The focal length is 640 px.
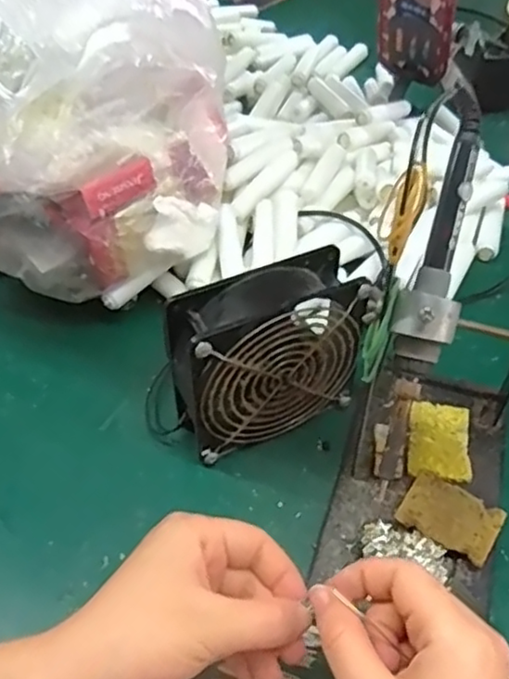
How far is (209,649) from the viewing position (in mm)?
266

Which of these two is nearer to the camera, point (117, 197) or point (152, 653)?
point (152, 653)

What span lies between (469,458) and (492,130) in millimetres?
456

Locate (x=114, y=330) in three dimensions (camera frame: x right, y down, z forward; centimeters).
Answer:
(-11.0, -0.7, 50.8)

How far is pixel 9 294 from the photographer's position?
1.770ft

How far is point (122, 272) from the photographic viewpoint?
48.1 centimetres

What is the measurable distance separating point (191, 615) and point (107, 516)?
150 mm

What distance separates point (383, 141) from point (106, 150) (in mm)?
301

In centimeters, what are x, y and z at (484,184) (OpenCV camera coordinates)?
(21.3, -14.3, 58.5)

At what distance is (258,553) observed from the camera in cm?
30.6

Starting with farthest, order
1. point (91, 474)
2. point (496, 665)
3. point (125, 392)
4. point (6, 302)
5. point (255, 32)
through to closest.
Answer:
point (255, 32)
point (6, 302)
point (125, 392)
point (91, 474)
point (496, 665)

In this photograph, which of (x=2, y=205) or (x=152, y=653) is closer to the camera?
(x=152, y=653)

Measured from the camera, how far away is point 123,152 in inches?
18.03

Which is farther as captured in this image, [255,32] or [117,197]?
[255,32]

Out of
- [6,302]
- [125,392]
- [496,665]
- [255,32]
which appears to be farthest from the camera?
[255,32]

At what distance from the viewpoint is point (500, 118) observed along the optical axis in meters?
0.73

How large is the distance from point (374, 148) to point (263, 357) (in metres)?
0.34

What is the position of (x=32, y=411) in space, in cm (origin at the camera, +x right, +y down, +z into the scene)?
(-15.7, 5.2, 45.8)

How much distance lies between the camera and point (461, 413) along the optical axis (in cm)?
43.5

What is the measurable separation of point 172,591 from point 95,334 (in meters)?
0.27

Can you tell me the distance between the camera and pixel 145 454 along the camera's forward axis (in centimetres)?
43.4

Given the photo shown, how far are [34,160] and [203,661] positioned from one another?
1.082 ft

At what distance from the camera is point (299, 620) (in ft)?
0.93
